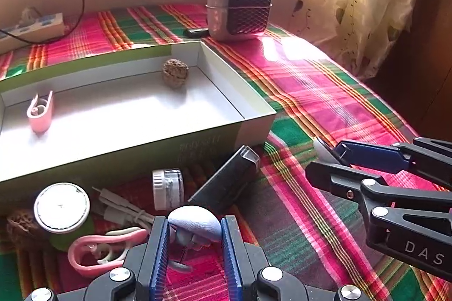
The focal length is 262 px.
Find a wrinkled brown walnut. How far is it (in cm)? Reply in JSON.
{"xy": [175, 73], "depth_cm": 25.8}
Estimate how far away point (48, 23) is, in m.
0.353
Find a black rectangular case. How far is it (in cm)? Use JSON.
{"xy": [228, 181], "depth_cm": 16.8}
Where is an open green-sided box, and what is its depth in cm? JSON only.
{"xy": [126, 162], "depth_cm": 17.2}
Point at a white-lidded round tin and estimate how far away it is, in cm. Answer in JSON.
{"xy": [62, 208], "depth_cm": 13.4}
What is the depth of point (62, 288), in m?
0.130
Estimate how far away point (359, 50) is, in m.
0.660
